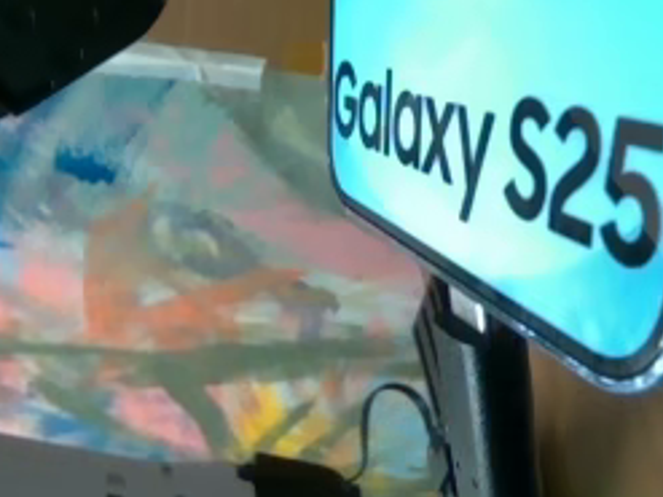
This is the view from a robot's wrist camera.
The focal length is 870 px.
I want to know how far the point at 178,482 is from the camera. (Unit: centimeters) 41.5 cm
what depth is the point at 154,103 at
(Unit: centimeters) 96.6 cm
How far is the point at 22,468 from the point at 178,482 in centimeters? 6.9 cm
